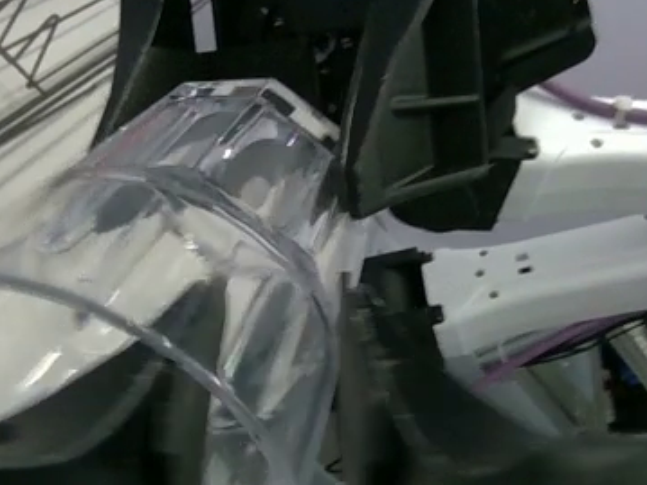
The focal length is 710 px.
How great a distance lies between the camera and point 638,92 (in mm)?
692

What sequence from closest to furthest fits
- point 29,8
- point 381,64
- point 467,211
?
1. point 381,64
2. point 467,211
3. point 29,8

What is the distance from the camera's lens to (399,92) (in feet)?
0.650

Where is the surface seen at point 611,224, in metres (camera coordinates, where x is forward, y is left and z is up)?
(0.470, -0.192, 0.012)

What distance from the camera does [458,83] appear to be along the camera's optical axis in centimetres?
21.1

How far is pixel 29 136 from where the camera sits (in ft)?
1.612

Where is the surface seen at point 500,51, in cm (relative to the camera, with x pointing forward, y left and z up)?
(28.8, -7.3, 7.9)

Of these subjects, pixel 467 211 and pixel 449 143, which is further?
pixel 467 211

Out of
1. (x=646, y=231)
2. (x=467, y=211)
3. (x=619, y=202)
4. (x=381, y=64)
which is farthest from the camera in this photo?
(x=646, y=231)

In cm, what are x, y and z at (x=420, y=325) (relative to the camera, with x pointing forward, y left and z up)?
(47.2, -6.5, -5.5)

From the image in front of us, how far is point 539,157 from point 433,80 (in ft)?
0.513

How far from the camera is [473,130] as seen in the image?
0.697 feet

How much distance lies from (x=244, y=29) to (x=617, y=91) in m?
0.555

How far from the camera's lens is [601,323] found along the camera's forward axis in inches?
19.67

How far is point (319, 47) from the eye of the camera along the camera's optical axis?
23.0 centimetres

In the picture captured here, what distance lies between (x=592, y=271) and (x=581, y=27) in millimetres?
212

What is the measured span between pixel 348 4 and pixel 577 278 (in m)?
0.298

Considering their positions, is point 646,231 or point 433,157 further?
point 646,231

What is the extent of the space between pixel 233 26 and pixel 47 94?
0.295m

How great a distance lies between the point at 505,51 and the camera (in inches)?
11.34

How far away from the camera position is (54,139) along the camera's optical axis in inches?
20.00

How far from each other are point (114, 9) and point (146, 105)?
0.472m
